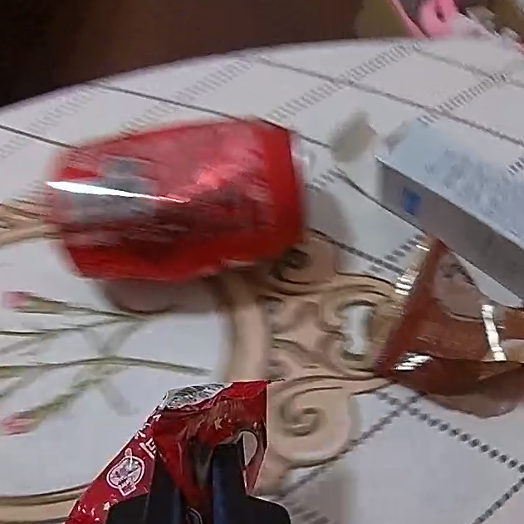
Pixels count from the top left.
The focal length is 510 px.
In the real world, the longest dimension of the red can seen at x=188, y=199 is about 0.098 m.
The brown snack wrapper seen at x=441, y=338 is at a depth of 0.181 m.
A straight line from the brown snack wrapper seen at x=441, y=338 to the red can seen at x=188, y=199 would be 0.111 m long.
